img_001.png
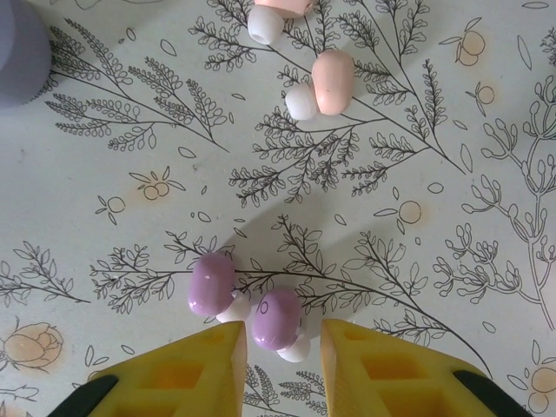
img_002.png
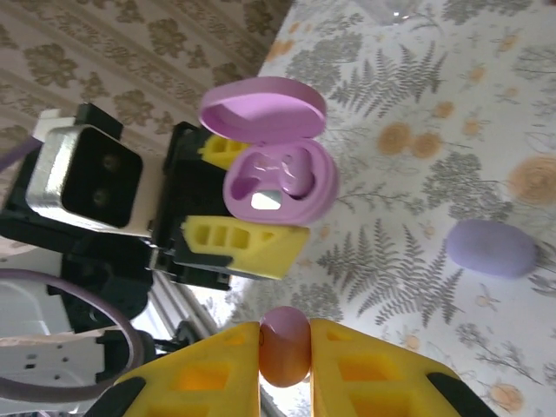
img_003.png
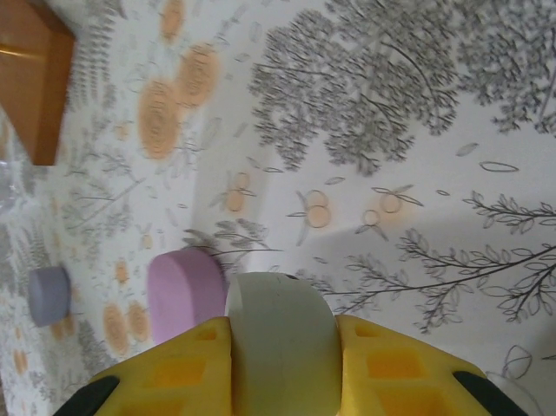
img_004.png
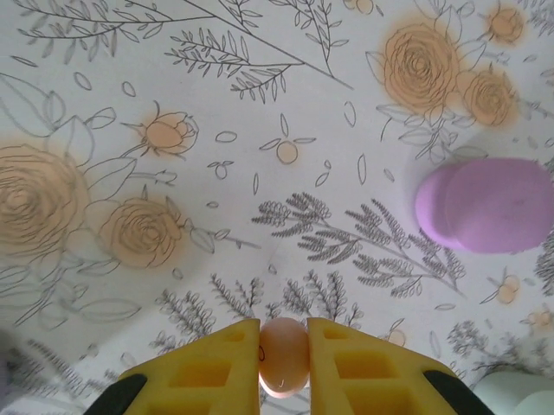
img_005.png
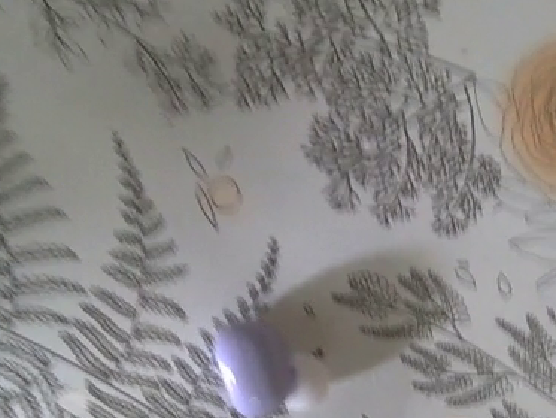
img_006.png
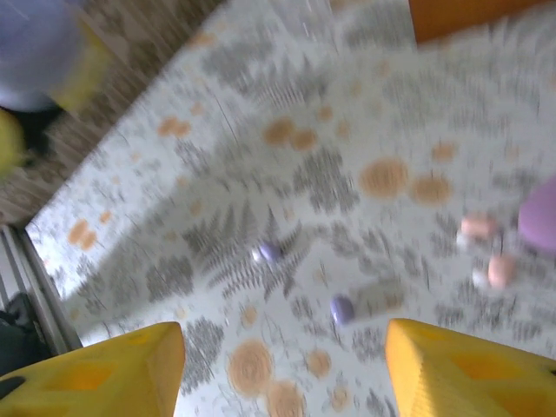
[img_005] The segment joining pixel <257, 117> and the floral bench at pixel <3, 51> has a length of 0.06 m.
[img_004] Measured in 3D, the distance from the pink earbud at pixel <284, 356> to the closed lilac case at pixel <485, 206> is 0.10 m.
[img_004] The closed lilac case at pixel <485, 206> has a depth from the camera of 0.13 m.
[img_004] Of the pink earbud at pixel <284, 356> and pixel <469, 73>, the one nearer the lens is the pink earbud at pixel <284, 356>.
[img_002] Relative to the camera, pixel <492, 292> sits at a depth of 0.26 m.
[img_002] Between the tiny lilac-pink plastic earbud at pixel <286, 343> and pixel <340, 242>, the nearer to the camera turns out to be the tiny lilac-pink plastic earbud at pixel <286, 343>.
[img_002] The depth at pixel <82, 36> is 0.54 m.
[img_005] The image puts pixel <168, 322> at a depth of 0.13 m.
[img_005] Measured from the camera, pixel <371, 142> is 0.14 m away.
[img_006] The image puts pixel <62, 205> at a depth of 0.55 m.
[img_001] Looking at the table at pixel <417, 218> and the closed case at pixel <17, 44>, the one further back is the table.
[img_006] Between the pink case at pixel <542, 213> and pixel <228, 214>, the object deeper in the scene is pixel <228, 214>.
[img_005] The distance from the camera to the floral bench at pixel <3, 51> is 0.14 m.
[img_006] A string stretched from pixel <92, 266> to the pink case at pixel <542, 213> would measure 0.47 m.
